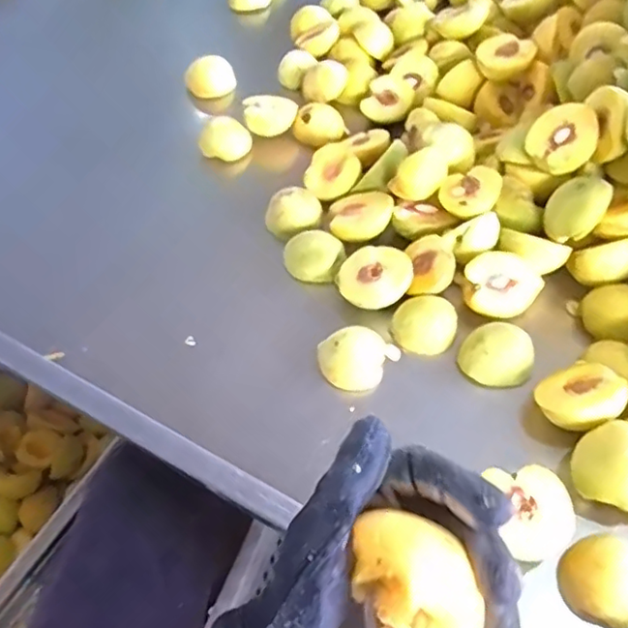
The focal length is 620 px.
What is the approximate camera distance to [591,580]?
0.412 meters

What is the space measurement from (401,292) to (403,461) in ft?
0.990

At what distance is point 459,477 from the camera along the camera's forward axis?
0.862 ft

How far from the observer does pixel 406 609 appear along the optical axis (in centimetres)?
24.2

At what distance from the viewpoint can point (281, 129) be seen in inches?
30.11

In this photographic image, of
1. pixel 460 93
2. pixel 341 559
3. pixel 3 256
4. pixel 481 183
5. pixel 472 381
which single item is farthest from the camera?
pixel 3 256

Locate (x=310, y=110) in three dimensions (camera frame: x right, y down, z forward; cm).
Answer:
(-0.4, -24.3, 74.8)

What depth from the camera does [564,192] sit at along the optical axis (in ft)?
1.869

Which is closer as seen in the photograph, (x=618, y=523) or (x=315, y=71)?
(x=618, y=523)

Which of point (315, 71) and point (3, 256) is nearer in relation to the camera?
point (315, 71)

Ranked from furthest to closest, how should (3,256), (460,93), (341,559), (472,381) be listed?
(3,256) → (460,93) → (472,381) → (341,559)

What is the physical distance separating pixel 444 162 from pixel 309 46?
343 millimetres

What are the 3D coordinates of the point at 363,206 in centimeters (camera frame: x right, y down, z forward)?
(5.1, -11.0, 63.6)

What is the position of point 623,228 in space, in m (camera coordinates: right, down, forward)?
(0.279, -0.076, 0.558)

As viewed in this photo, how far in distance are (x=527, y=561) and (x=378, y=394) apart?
0.178 meters

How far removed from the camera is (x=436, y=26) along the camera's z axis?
0.802m

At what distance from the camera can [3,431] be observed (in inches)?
32.90

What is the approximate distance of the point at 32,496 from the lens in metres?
0.820

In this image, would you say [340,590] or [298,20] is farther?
[298,20]

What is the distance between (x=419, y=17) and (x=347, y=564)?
0.771 metres

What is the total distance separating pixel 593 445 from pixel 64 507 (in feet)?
1.623

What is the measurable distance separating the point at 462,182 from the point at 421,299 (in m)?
0.133

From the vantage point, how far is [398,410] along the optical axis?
0.528 m
